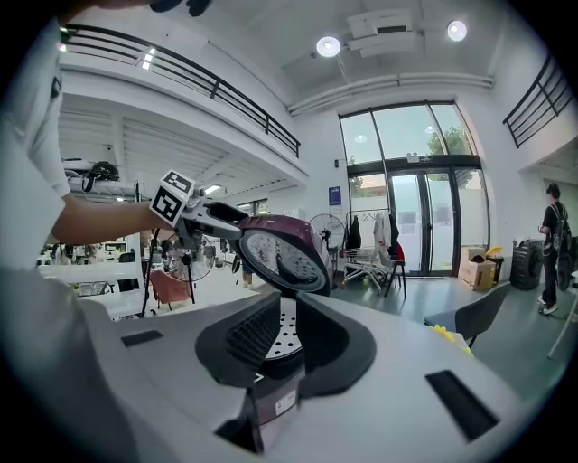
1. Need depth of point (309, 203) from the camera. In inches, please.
The depth is 140.4 inches.
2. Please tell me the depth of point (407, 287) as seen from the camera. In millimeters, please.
Point (407, 287) sits about 2037 millimeters away.
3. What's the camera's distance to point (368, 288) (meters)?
Its depth is about 2.264 meters.
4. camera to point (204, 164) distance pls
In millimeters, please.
Depth: 2642 millimeters.
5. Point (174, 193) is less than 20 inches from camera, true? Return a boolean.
true
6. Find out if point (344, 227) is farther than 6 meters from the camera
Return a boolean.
false
